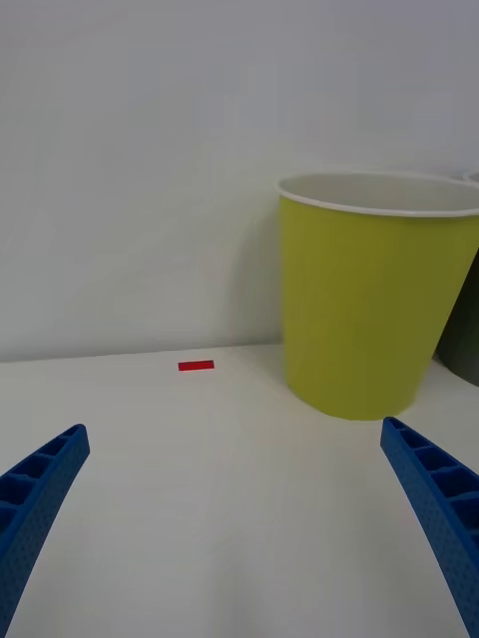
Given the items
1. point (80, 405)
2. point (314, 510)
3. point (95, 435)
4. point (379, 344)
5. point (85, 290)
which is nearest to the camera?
point (314, 510)

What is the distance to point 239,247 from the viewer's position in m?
0.50

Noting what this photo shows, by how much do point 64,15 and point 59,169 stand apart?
14.2 cm

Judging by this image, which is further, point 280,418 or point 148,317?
point 148,317

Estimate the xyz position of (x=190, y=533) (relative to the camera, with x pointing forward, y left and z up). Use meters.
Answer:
(0.307, 0.038, -0.168)

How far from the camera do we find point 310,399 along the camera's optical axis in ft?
1.45

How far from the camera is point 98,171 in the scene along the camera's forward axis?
43.8 cm

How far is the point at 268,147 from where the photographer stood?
17.65 inches

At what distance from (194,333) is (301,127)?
11.49 inches

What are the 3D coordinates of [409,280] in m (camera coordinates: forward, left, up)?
(0.326, -0.143, 0.034)

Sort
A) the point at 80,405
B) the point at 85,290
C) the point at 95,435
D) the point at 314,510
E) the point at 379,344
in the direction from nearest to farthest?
the point at 314,510, the point at 379,344, the point at 95,435, the point at 80,405, the point at 85,290

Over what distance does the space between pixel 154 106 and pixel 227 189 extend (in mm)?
117

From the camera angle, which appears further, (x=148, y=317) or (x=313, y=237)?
(x=148, y=317)

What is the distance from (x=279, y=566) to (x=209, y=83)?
17.88 inches

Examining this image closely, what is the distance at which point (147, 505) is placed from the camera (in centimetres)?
33.1

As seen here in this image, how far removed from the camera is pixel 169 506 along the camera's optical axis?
33.0 cm

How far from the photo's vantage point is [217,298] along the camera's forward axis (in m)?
0.53

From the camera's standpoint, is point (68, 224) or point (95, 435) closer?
point (95, 435)

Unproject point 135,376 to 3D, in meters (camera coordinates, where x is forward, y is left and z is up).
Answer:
(0.498, 0.131, -0.070)

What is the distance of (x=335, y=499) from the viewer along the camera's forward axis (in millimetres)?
336

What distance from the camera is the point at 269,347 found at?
555mm

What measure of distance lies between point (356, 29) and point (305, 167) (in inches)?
5.68

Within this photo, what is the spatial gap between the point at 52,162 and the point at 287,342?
329mm
